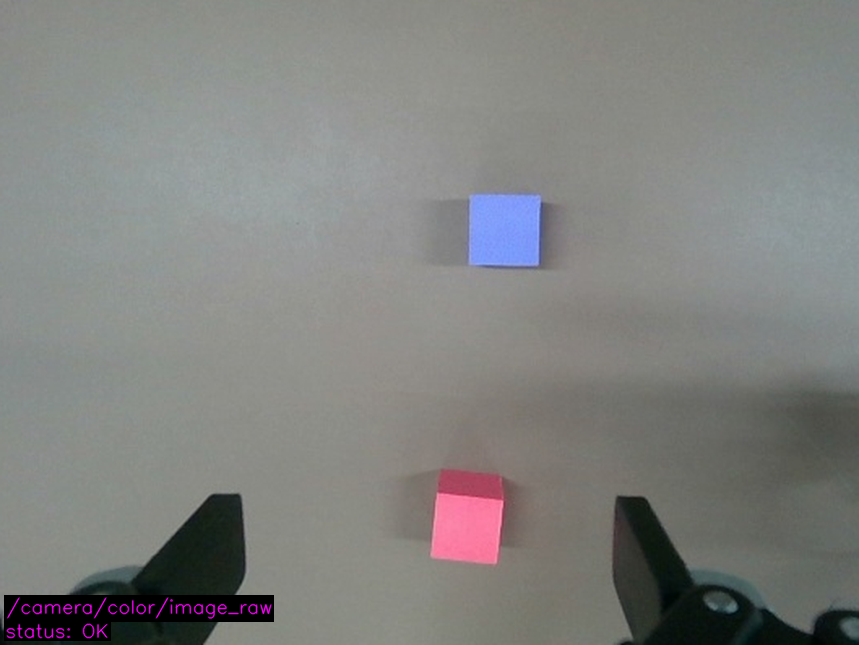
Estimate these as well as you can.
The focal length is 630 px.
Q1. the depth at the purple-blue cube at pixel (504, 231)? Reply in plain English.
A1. It's about 0.539 metres away.

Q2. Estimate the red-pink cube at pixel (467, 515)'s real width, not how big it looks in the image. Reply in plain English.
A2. About 0.061 metres, judging by the image.

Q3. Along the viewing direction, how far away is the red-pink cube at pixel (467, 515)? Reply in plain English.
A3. 0.560 metres or so.

